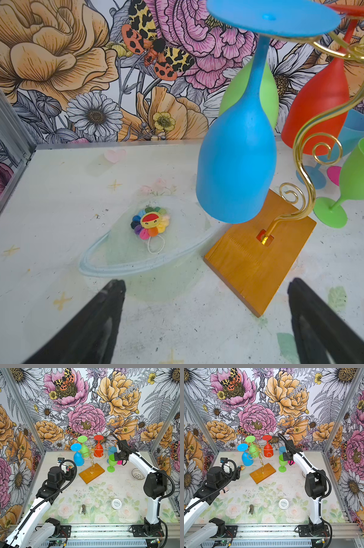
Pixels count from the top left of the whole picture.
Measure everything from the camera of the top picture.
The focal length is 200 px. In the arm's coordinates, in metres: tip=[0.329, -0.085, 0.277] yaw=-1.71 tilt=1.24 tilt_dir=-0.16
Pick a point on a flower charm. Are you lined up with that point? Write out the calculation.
Flower charm: pixel (150, 222)
Spot straight below the gripper: (189, 358)
Offset right in the image ≈ -0.083 m
Offset up in the image ≈ 0.183 m
Image right, in the arm's axes = (cos(yaw), sin(yaw)) = (cos(-1.71), sin(-1.71)) = (-0.139, -0.990)
Image up, in the arm's axes = (-sin(yaw), cos(yaw)) = (0.990, -0.139)
Move = offset right × image right + offset up × image up = -0.083 × (-0.139, -0.990) + 0.183 × (0.990, -0.139) = (0.193, 0.057) m
Goal = tip + move = (0.329, -0.085) + (0.193, 0.057) = (0.522, -0.028) m
Distance to move = √(0.193² + 0.057²) = 0.201 m
Lined up (within 0.02 m)? 0.201 ≥ 0.02, so no
